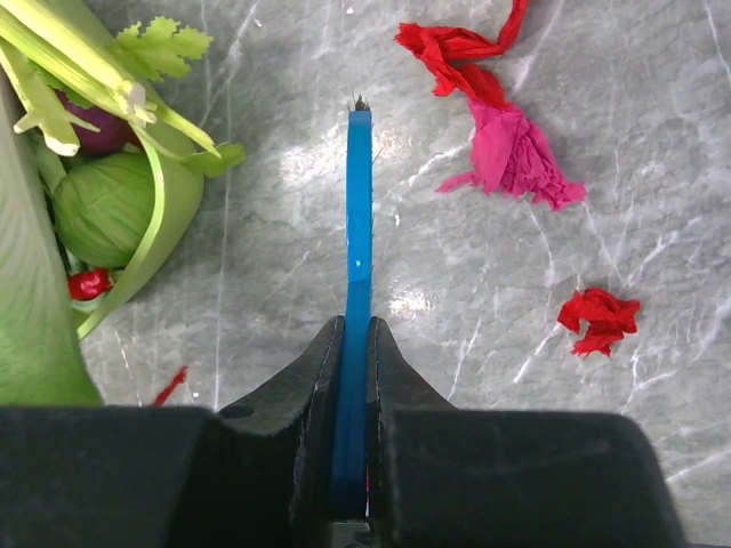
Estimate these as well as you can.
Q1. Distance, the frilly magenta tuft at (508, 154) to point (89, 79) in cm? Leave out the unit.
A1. 26.6

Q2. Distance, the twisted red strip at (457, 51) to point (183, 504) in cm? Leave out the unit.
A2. 30.0

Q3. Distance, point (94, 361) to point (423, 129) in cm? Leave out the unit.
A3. 45.0

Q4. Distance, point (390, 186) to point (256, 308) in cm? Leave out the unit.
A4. 17.1

